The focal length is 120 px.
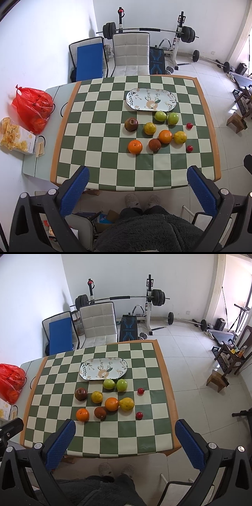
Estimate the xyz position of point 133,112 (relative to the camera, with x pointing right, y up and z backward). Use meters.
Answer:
(0.038, 0.071, -0.620)

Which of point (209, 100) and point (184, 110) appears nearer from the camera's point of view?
point (184, 110)

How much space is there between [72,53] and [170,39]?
183.9 centimetres

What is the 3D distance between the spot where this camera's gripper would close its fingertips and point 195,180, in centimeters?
6.6

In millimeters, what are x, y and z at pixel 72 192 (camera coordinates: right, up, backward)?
(-46, -54, -81)

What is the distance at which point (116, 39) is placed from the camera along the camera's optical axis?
102.0 centimetres

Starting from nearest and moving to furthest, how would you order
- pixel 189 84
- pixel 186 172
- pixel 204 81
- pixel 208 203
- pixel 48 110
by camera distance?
pixel 208 203 < pixel 186 172 < pixel 48 110 < pixel 189 84 < pixel 204 81

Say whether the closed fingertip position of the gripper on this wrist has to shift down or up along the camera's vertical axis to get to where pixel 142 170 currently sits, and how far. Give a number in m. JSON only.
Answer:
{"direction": "down", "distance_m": 0.150}

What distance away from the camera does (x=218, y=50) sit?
1663 millimetres

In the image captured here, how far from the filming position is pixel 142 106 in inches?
24.53

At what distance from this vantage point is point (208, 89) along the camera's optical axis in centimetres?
159.8

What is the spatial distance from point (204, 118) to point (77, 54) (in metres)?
1.328

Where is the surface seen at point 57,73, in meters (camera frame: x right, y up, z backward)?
(-0.685, 0.523, -0.954)

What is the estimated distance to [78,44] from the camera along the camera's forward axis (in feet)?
3.344

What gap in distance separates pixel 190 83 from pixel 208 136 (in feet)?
1.291

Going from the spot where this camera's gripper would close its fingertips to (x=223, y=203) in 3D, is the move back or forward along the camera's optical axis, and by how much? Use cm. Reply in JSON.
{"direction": "back", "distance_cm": 8.3}

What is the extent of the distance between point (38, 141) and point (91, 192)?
0.736 meters

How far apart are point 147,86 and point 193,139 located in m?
0.415

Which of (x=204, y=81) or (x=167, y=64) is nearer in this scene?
(x=204, y=81)

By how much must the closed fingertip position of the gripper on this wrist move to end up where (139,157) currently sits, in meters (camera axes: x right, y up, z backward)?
(0.048, -0.100, -0.382)

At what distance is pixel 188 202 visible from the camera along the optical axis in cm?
91.6

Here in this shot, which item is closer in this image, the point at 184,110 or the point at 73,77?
the point at 184,110

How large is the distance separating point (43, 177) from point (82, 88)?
23.98 inches

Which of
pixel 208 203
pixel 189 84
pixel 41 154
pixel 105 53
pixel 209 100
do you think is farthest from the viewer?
pixel 209 100

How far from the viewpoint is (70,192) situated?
7.8cm

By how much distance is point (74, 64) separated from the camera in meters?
1.212

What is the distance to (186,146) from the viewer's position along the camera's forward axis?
50.9cm
